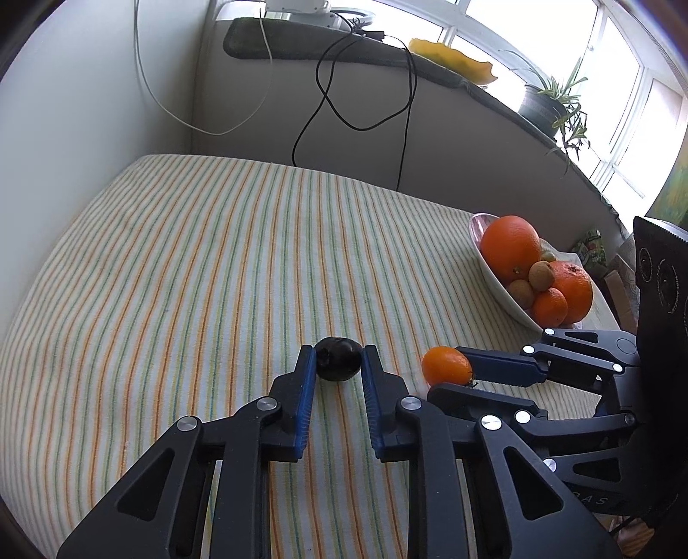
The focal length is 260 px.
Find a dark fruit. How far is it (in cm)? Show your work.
Position in the image: (338, 356)
Edges: (338, 337), (338, 381)
Apparent size = 381 - 337 = 44 px
Real size ≈ 2.2 cm
Depth = focal length * real size / apparent size = 260 * 2.2 / 44 = 13.0 cm
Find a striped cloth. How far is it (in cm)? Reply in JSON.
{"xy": [189, 284], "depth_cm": 14.5}
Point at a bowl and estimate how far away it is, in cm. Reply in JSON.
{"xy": [478, 222], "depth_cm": 25.0}
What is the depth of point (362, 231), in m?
0.224
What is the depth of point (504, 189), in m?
0.526
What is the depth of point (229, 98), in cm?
34.6
